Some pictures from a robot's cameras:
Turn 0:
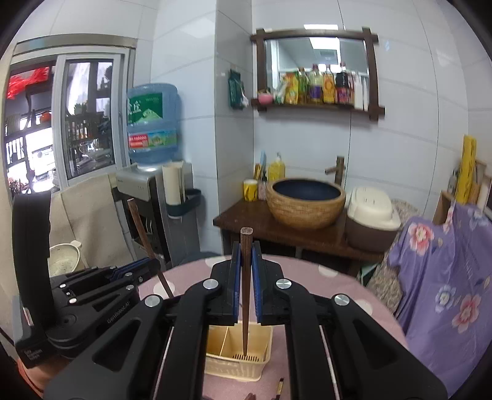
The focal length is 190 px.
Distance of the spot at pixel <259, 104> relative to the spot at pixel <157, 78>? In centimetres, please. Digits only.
62.9

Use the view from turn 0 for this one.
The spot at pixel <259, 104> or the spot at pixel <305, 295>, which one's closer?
spot at pixel <305, 295>

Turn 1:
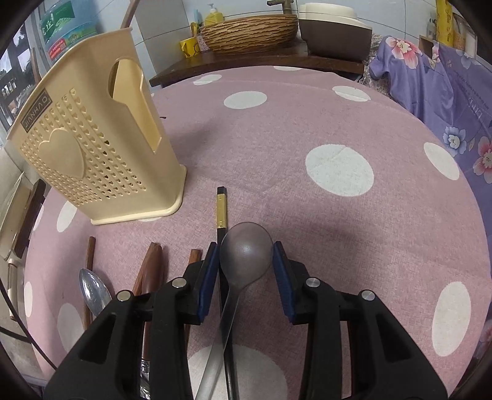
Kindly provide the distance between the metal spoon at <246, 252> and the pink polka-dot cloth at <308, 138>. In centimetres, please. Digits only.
14.1

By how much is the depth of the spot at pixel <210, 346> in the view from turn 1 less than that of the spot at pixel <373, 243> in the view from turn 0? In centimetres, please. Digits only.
46.7

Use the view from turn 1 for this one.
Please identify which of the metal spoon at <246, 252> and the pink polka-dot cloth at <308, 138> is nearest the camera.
metal spoon

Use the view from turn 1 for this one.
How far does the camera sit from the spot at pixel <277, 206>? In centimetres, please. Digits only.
14.9

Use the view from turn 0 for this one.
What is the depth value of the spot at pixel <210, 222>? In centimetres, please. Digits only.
101.2

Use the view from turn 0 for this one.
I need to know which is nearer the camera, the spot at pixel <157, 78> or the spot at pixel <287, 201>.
spot at pixel <287, 201>

